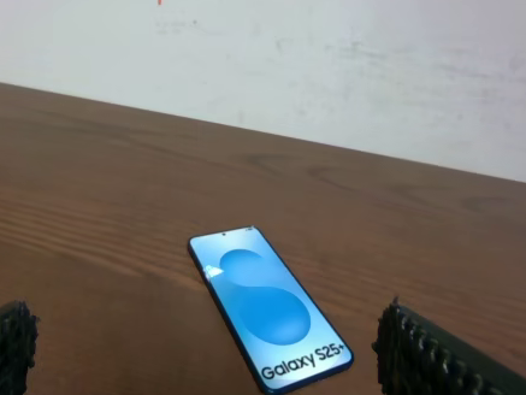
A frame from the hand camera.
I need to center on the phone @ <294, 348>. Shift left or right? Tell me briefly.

Hmm, right.

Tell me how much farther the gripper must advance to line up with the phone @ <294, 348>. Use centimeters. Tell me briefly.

Estimated 12.6 cm.

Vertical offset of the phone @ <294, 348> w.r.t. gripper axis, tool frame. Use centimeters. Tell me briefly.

Looks like 15.2 cm down.

